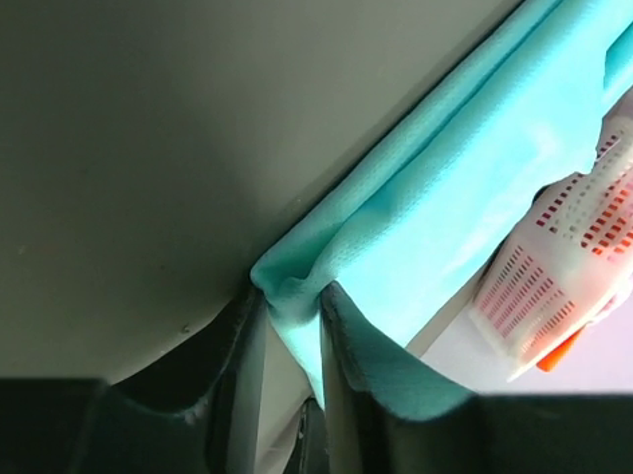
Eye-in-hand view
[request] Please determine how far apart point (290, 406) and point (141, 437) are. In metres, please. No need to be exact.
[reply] ~0.25 metres
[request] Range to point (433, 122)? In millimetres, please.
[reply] ~157 millimetres
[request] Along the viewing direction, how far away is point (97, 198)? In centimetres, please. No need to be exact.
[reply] ~8 centimetres
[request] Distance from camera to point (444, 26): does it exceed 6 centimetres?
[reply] Yes
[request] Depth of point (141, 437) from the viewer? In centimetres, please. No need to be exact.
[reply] ~4 centimetres
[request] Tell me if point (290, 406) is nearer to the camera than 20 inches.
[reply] Yes
